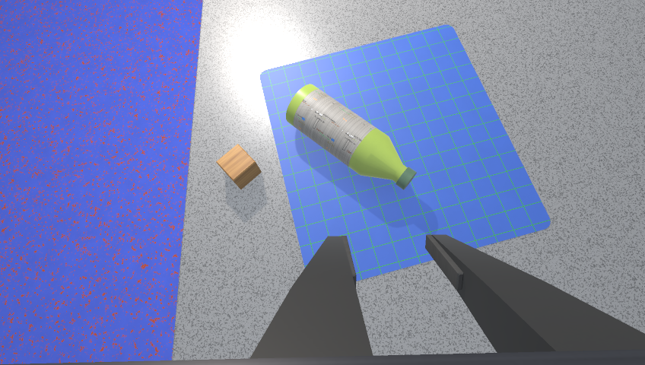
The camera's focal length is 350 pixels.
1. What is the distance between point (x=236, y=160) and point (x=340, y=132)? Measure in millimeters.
153
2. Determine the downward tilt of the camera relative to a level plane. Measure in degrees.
70
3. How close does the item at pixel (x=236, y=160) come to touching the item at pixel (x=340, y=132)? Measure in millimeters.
78
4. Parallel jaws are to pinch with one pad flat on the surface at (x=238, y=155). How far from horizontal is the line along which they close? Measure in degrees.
90
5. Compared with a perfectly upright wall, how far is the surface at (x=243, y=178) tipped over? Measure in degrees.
1
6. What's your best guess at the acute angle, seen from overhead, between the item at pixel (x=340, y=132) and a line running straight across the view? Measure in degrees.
40
